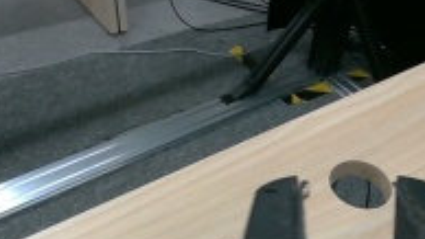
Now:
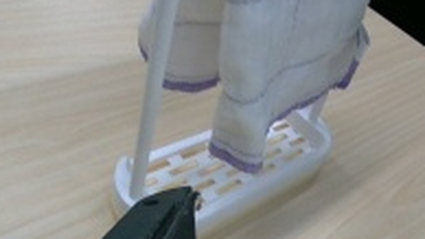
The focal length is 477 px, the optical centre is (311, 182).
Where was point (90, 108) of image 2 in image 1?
out of view
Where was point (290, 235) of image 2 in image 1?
out of view
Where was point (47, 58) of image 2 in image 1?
out of view
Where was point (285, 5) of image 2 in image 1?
out of view
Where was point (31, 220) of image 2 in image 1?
out of view
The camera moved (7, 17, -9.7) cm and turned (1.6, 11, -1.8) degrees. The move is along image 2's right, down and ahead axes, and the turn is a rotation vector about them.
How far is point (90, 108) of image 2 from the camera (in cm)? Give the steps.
Match in image 1: out of view, so can't triangulate
Depth ≈ 33.3 cm
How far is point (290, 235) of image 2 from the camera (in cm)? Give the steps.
Match in image 1: out of view, so can't triangulate
Depth ≈ 31.5 cm
